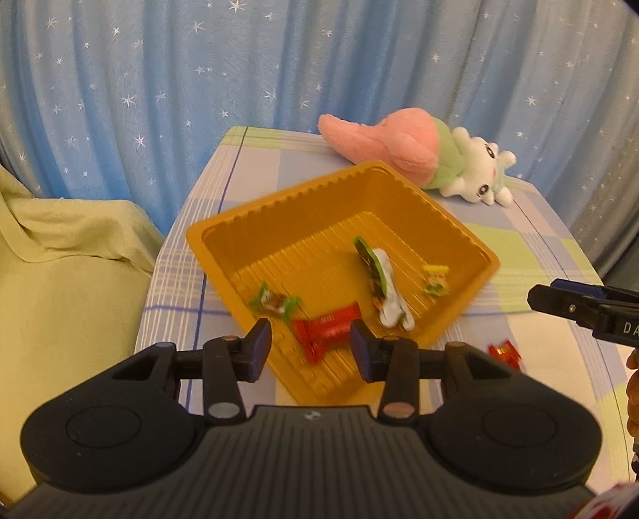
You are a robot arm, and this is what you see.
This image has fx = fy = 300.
Could you work out the distance between the small yellow candy at <435, 278> and the yellow-green cloth at <67, 271>? I need it in cm.

approx. 90.6 cm

the green-ended candy at <274, 304> vs the small yellow candy at <435, 278>, which is further away

the small yellow candy

please estimate depth for point <312, 250>
I need it in cm.

approx. 35.1 cm

Work out how far the orange plastic tray at <279, 207> is from the camera's viewpoint. I need it in cm.

approx. 31.0 cm

What's the spatial distance between the small red candy at <504, 351> and the red wrapped bar at <326, 329>? I need it in cm.

approx. 21.2 cm

I need to know: is the red wrapped bar at <326, 329> nearer the camera than the yellow-green cloth at <67, 271> is?

yes

